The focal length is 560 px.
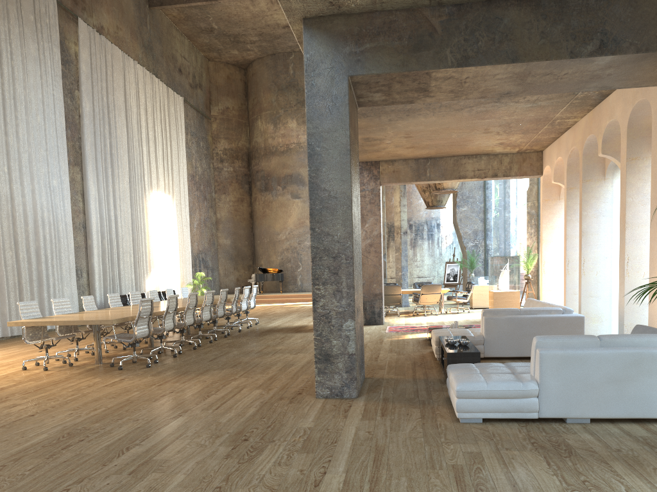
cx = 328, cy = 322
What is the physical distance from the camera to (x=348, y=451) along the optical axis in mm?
4182

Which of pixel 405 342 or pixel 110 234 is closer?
pixel 405 342

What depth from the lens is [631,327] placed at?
816cm

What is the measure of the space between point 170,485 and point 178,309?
6751 millimetres

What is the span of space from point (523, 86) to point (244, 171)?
23835 millimetres

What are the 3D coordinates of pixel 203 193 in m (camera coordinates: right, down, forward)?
(-5.77, -5.94, 26.06)

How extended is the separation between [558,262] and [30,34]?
13805 millimetres

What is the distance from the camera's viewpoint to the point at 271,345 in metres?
10.4

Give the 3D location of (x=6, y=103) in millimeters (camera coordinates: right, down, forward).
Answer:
(-7345, -5000, 12872)

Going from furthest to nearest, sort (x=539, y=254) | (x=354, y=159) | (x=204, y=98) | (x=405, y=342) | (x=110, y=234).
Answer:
(x=204, y=98) > (x=539, y=254) > (x=110, y=234) > (x=405, y=342) > (x=354, y=159)

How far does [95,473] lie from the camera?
388cm

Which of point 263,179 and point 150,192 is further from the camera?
point 263,179

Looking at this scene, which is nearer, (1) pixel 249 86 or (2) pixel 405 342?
(2) pixel 405 342

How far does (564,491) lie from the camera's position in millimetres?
3324

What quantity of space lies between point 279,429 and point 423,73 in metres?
3.73

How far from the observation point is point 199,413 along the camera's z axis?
17.9 feet

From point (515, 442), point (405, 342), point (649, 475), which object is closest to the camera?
point (649, 475)

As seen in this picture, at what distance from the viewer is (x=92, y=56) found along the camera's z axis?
16492mm

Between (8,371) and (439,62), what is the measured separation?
285 inches

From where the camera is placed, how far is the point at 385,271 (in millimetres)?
20251

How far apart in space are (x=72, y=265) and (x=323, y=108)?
11.9 m

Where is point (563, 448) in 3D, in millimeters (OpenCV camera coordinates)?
(1702, 916, 4093)

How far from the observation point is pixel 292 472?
3.78 m
